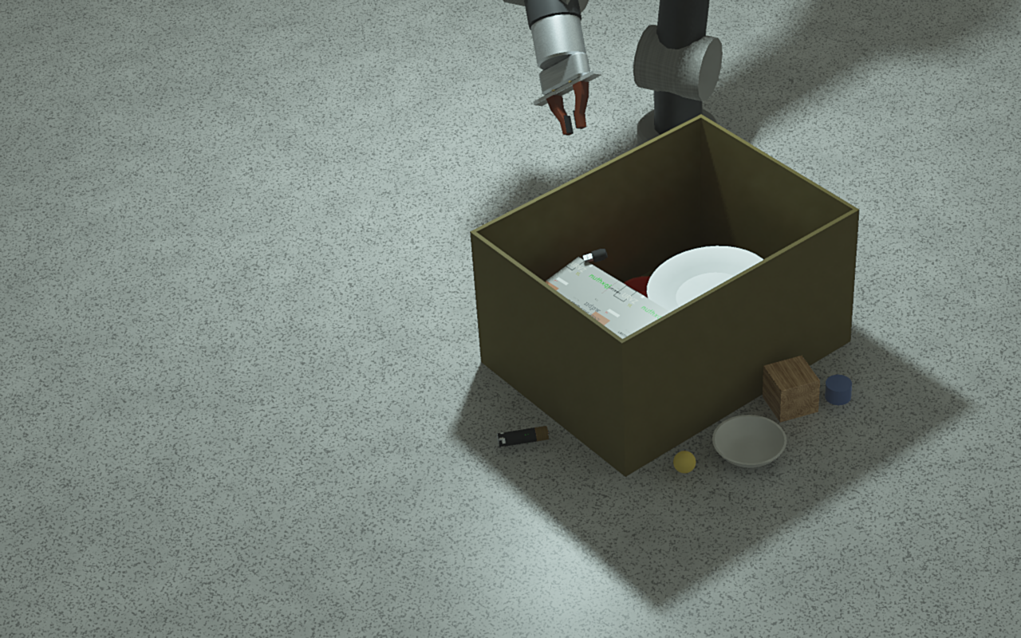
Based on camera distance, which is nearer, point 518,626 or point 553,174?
point 518,626

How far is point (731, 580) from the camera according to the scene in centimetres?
240.3

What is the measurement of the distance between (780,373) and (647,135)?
0.60 m

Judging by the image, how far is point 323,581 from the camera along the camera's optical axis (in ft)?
8.00

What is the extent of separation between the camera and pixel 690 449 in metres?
2.58

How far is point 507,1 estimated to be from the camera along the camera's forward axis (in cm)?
278.0

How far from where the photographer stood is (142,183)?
3.12 m

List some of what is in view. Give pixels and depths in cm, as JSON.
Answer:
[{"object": "cube", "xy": [790, 388], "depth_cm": 258.2}, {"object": "ball", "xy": [684, 462], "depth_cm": 253.2}]

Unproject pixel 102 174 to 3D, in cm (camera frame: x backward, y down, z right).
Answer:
(-313.9, -22.4, -63.2)

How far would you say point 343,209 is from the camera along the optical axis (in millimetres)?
3032

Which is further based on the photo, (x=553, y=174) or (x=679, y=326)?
(x=553, y=174)

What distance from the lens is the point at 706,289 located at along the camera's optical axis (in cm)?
268.4

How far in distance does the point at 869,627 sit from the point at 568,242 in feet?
2.27

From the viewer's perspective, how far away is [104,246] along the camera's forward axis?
2993 mm

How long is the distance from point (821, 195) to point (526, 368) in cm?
44.6

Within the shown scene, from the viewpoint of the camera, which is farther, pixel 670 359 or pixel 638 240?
pixel 638 240

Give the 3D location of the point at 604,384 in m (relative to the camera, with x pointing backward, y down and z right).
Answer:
(-2.492, 0.081, 0.115)

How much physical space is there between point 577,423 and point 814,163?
0.70m
